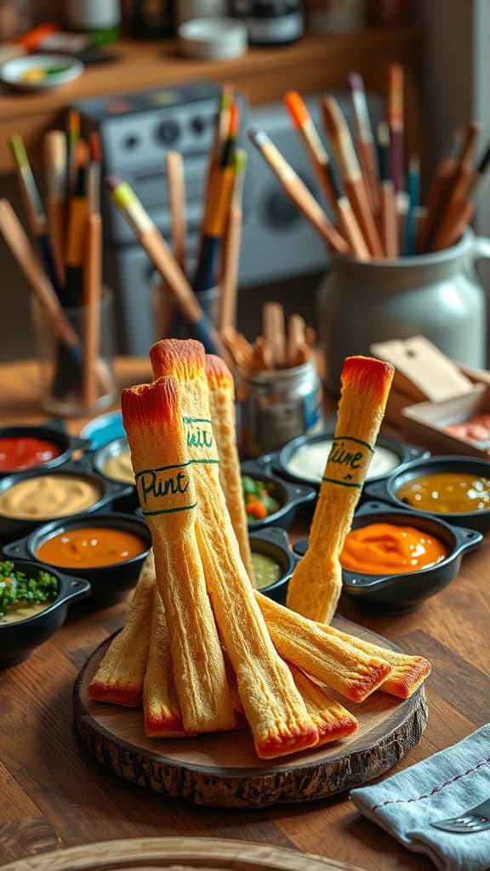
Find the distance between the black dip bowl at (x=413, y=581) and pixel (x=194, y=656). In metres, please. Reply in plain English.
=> Measured point to point, the black dip bowl at (x=413, y=581) and pixel (x=194, y=656) are 0.135m apart.
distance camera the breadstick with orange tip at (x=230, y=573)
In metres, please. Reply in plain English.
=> In this image, the depth of the breadstick with orange tip at (x=230, y=573) is roughly 0.849m.
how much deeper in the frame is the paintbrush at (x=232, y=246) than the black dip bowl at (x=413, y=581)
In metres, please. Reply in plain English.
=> Along the viewing axis, the paintbrush at (x=232, y=246) lies beyond the black dip bowl at (x=413, y=581) by 0.249m.
